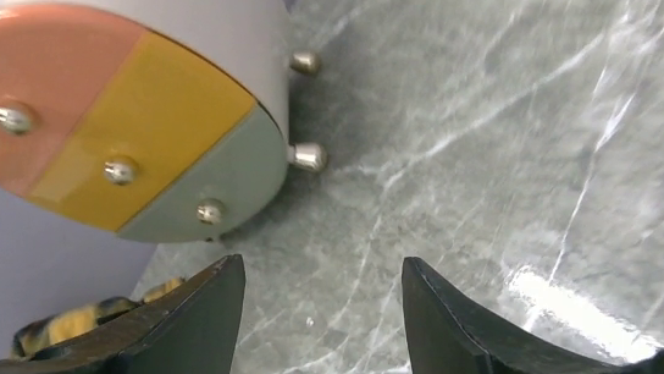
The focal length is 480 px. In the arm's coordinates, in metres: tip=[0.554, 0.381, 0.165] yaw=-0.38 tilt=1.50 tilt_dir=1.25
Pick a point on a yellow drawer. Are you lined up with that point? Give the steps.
Yellow drawer: pixel (170, 105)
Going straight down, the gripper lands at: (527, 362)
Offset right in the image ≈ -0.137 m
Offset up in the image ≈ 0.165 m
Image right, in the arm's axes = (cos(yaw), sin(yaw)) = (cos(-0.38), sin(-0.38)) = (0.929, -0.371)
Image up, in the arm's axes = (-sin(yaw), cos(yaw)) = (0.371, 0.929)
Move = offset right · image right + offset up · image up = -0.137 · (0.929, -0.371) + 0.165 · (0.371, 0.929) = (-0.066, 0.204) m
New position = tip + move = (0.554, 0.381) + (-0.066, 0.204) = (0.488, 0.585) m
Length of the move = √((-0.066)² + 0.204²) = 0.214 m
Lined up (within 0.02 m)? 0.214 ≥ 0.02, so no
